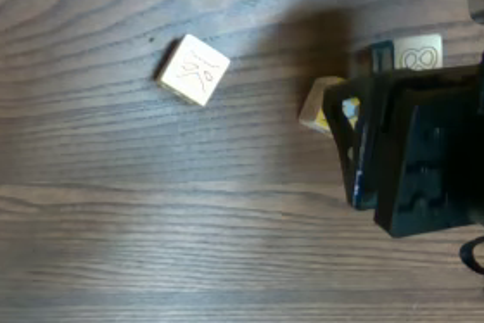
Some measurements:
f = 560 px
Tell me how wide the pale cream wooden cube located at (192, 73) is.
Approximately 3.0 cm.
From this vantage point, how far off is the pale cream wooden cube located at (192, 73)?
It's roughly 31.5 cm from the lens.
